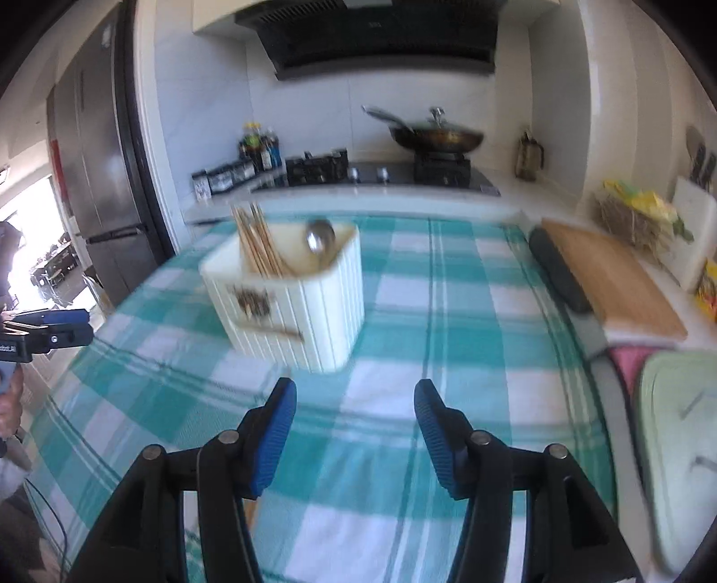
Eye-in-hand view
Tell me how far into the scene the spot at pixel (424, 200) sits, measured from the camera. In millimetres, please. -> 591 millimetres
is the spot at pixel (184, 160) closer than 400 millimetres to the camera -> no
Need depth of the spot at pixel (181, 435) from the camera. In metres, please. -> 0.238 metres
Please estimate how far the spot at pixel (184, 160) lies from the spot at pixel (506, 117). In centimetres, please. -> 122.8 centimetres
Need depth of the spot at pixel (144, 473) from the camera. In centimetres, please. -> 5.2 centimetres
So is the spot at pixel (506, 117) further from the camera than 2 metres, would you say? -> no
